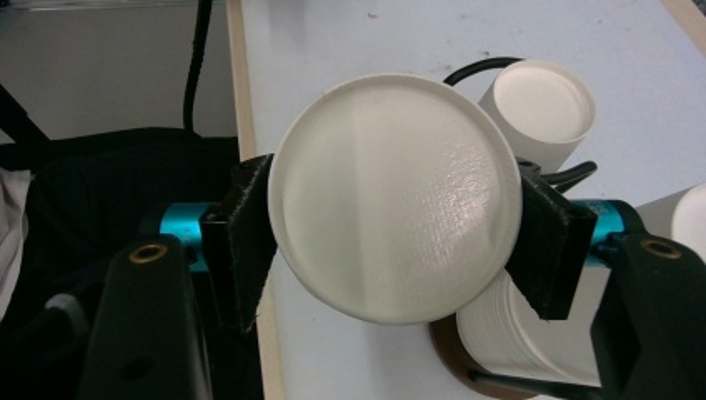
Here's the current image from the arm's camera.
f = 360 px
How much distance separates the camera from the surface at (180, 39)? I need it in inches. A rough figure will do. Approx. 48 in
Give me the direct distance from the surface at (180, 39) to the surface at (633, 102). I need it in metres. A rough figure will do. Approx. 1.30 m
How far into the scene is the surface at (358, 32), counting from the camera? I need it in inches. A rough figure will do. Approx. 16 in
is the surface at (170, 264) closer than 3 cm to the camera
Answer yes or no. No
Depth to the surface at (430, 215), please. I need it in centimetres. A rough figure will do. Approx. 9 cm
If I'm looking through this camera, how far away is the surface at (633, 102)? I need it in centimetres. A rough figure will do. Approx. 38 cm
